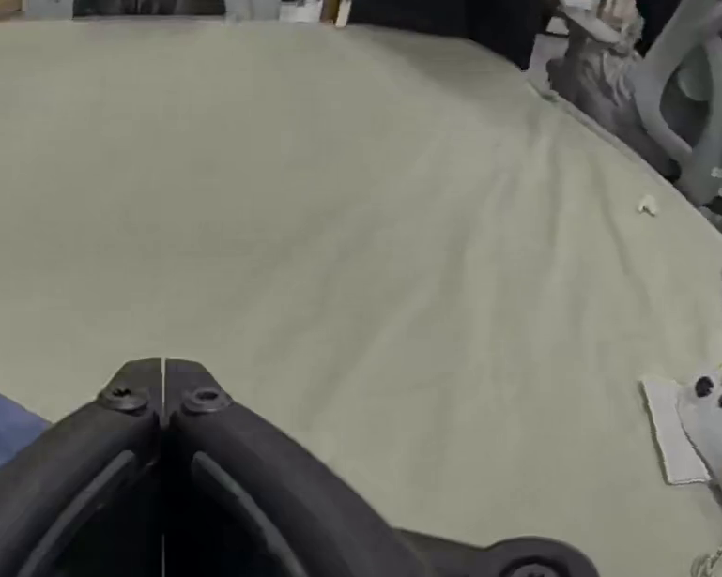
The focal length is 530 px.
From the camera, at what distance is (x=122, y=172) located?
0.391 metres

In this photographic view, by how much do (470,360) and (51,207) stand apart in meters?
0.308

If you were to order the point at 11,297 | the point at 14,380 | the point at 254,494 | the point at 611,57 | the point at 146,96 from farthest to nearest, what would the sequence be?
the point at 611,57 → the point at 146,96 → the point at 11,297 → the point at 14,380 → the point at 254,494

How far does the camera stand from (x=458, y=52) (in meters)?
0.862

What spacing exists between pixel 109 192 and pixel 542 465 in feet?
1.151

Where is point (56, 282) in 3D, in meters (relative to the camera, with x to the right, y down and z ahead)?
(-0.183, 0.004, 0.292)

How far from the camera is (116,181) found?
381mm

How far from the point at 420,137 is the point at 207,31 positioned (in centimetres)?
38.9

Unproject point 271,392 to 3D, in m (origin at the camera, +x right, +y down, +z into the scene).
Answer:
(-0.045, 0.057, 0.290)

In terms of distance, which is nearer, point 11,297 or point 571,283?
point 11,297

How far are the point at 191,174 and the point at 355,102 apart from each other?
256mm

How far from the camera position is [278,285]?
0.348 meters

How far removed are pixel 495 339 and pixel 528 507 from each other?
0.118 metres

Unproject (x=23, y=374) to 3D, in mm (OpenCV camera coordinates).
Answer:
(-169, 55, 243)

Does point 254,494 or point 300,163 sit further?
point 300,163

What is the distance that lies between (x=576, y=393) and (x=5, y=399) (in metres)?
0.334

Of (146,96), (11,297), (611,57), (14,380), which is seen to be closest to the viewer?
(14,380)

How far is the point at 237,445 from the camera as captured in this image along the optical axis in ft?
0.277

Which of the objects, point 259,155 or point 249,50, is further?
point 249,50

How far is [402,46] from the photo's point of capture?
32.07 inches

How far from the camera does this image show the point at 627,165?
0.651 metres

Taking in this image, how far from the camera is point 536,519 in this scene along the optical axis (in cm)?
27.7

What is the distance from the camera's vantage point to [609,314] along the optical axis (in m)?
0.416
